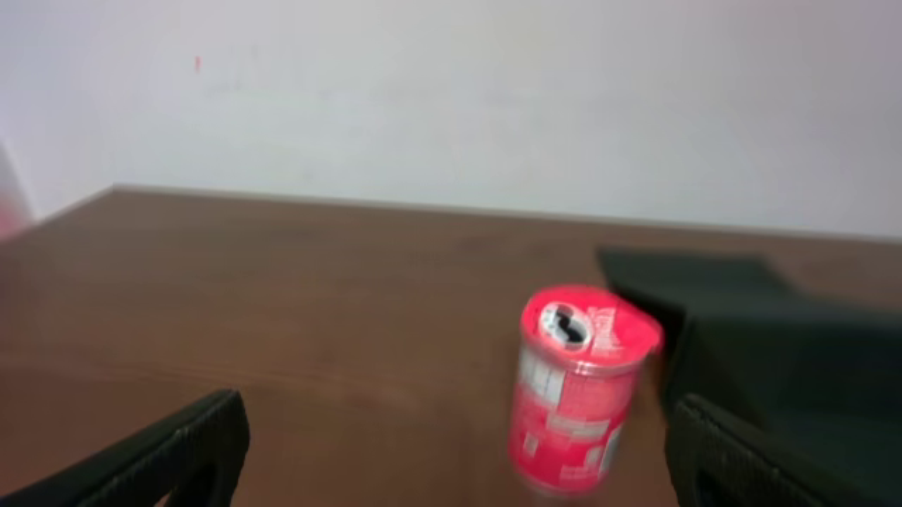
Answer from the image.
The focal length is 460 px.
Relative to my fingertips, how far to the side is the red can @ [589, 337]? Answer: right: 0.072 meters
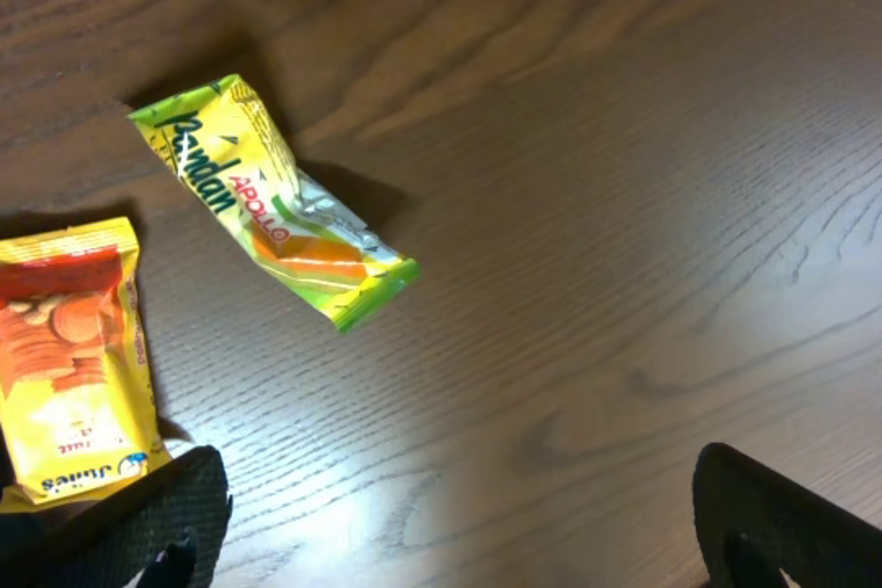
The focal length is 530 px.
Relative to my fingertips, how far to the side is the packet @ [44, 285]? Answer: left: 0.157 meters
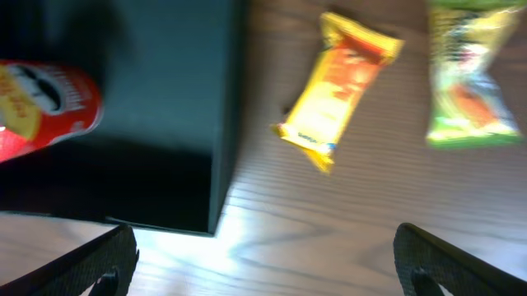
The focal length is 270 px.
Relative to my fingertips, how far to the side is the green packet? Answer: right: 0.155 meters
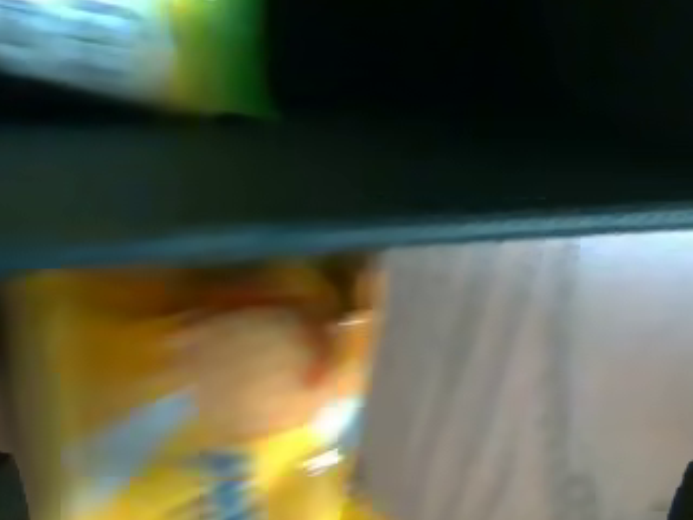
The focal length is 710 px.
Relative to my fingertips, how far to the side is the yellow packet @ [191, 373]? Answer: left: 0.021 meters
